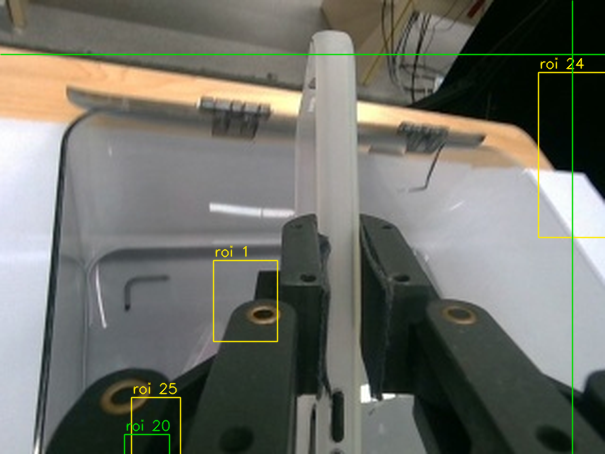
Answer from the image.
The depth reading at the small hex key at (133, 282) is 21.2cm.
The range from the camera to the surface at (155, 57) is 128.6cm.
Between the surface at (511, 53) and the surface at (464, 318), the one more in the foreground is the surface at (464, 318).
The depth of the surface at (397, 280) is 7.8cm.
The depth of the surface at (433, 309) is 7.2cm.
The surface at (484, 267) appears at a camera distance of 25.3cm.
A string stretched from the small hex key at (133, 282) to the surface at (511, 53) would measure 128.9cm.
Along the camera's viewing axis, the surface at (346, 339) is 9.1cm out.
